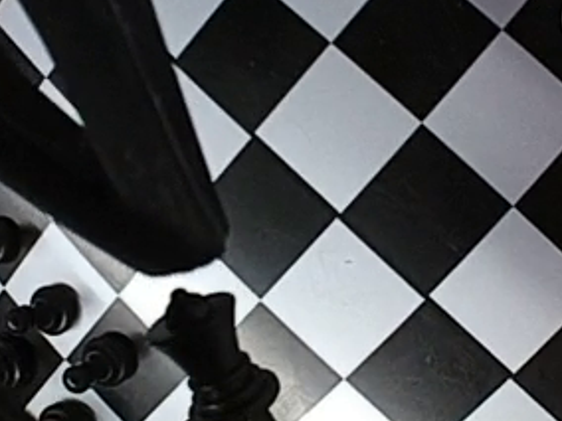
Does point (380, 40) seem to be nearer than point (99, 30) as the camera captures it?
No

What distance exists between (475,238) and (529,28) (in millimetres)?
55

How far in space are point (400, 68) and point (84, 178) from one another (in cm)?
11.3

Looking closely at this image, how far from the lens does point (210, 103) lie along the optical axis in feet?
0.600

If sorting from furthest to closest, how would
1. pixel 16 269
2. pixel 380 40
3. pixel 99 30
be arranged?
1. pixel 16 269
2. pixel 380 40
3. pixel 99 30

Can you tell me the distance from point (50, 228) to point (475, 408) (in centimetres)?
13.5

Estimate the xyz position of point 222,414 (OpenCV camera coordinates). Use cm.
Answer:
(-0.7, 2.6, 8.4)

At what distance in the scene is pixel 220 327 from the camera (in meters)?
0.083

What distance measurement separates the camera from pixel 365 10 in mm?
168

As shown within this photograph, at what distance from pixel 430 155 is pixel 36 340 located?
0.136 meters

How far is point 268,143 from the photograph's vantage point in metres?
0.180

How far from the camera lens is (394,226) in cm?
17.2

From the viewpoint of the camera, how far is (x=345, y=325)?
0.586 ft

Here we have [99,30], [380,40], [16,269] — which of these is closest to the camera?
[99,30]

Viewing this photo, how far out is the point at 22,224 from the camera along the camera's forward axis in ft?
0.674

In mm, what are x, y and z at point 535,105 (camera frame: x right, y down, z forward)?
(63, -25, 159)

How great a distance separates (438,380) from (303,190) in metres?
0.062

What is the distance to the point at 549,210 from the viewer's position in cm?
16.1

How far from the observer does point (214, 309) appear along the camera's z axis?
0.274ft

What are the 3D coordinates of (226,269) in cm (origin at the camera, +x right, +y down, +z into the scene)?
(-1.5, 1.6, 18.7)

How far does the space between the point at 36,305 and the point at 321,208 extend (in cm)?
9.1

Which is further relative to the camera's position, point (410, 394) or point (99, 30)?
point (410, 394)

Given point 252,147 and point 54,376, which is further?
point 54,376
